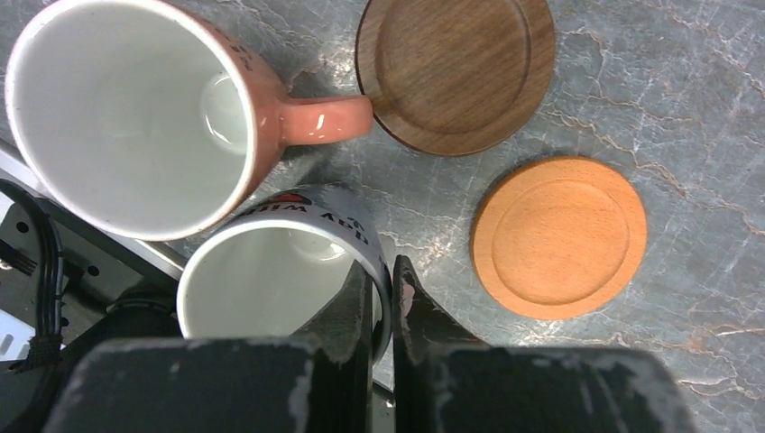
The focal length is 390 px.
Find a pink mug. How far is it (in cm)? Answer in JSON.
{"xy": [126, 117], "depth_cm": 13.7}
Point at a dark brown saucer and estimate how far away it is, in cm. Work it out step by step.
Position in the image: (456, 68)
Endpoints: (357, 78), (550, 78)
Size in the image = 550 - 357 = 193 px
Physical size: about 8.8 cm
Distance from the camera = focal length * physical size / size in the image = 390 * 8.8 / 193 = 17.8 cm
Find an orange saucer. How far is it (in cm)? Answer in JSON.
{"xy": [559, 236], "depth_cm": 20.0}
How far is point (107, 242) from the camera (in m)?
0.214
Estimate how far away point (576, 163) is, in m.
0.188
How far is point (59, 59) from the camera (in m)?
0.108
